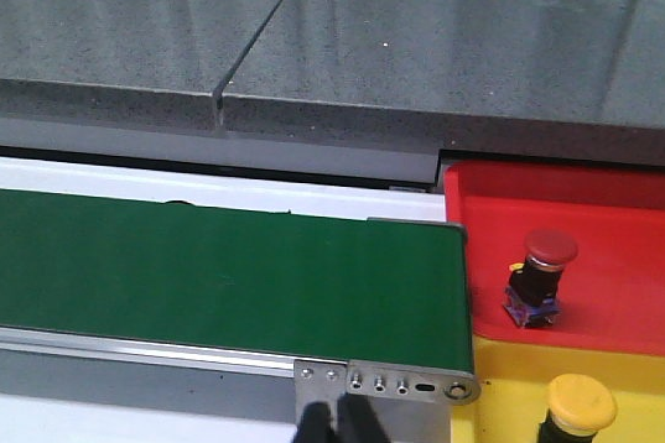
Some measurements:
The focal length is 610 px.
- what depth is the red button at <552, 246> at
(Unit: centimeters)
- 44.5 cm
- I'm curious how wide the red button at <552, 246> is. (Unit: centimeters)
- 3.6 cm
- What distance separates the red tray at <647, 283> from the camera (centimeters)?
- 53.0 cm
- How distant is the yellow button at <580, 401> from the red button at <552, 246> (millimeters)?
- 139 mm
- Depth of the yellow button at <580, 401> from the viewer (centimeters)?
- 34.2 cm
